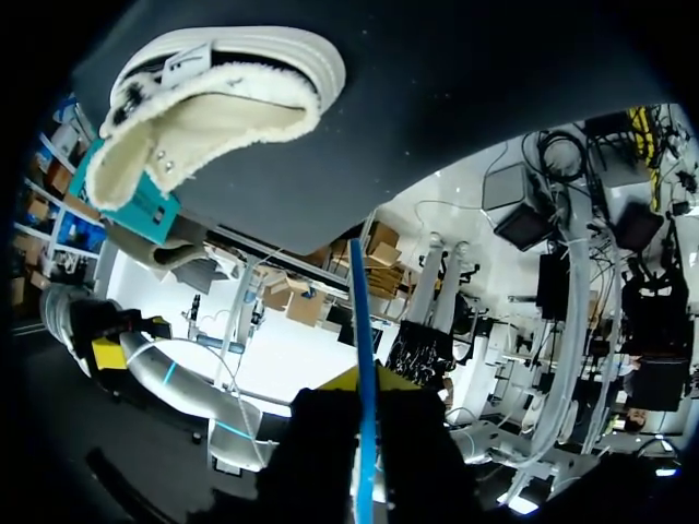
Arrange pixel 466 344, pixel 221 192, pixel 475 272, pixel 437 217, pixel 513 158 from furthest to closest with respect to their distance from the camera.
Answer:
pixel 466 344
pixel 475 272
pixel 437 217
pixel 513 158
pixel 221 192

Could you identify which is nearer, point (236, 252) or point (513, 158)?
point (513, 158)

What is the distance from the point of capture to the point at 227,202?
423 mm

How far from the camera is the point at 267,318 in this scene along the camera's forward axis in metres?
2.944

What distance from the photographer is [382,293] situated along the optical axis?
10.022 ft

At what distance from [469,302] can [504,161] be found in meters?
2.634

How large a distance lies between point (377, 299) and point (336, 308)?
2.143 ft

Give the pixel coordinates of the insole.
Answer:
[363, 329]

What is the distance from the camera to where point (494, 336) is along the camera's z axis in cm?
418.5

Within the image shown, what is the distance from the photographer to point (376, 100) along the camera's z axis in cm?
12.9

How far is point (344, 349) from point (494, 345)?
124.89 inches

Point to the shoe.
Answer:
[209, 104]

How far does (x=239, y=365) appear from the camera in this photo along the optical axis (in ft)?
8.796

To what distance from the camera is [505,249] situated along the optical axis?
5.446 feet

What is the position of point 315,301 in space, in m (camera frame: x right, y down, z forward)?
(-0.399, 0.185, 1.818)

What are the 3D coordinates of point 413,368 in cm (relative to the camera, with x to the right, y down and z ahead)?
(36.6, 67.1, 160.3)

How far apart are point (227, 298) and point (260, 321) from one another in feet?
3.321

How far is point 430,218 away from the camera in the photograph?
5.488 ft

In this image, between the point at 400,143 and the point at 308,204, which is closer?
the point at 400,143
